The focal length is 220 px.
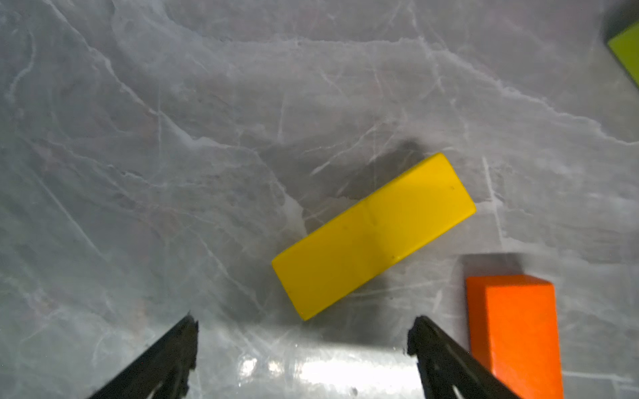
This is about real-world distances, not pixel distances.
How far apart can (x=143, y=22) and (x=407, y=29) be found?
14.6cm

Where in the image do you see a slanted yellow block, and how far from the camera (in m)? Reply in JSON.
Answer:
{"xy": [373, 234], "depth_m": 0.102}

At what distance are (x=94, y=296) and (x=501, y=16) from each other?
0.844 ft

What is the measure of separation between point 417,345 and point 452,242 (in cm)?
5.0

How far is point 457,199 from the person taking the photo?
102 millimetres

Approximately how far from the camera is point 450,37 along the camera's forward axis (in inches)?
4.77

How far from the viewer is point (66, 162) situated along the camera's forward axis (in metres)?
0.120

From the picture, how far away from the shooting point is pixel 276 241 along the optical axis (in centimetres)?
11.7

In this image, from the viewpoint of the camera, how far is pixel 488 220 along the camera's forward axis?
0.382 ft

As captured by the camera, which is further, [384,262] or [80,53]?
[80,53]

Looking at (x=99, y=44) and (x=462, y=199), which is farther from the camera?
(x=99, y=44)

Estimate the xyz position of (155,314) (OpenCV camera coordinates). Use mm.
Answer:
(-88, 58, 116)

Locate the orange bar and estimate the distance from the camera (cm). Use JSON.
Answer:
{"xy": [513, 328], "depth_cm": 10.0}

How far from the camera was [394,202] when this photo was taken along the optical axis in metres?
0.102

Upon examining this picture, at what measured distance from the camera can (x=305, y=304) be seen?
10.1cm

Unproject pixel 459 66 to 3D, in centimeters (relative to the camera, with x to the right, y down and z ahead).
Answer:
(7.2, -6.4, 12.0)

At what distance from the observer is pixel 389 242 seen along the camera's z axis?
10.2cm

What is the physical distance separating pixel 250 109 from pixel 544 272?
168 millimetres
